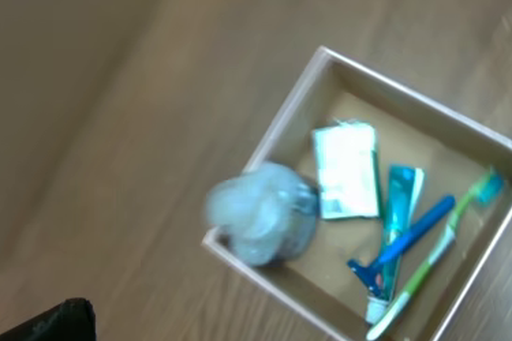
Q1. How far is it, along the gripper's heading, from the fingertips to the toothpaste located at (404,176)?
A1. 0.301m.

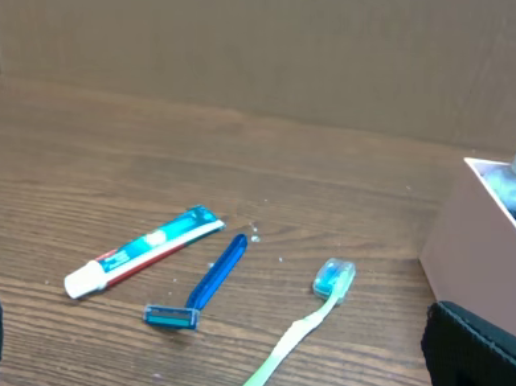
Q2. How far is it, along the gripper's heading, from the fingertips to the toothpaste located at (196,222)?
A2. 0.242m.

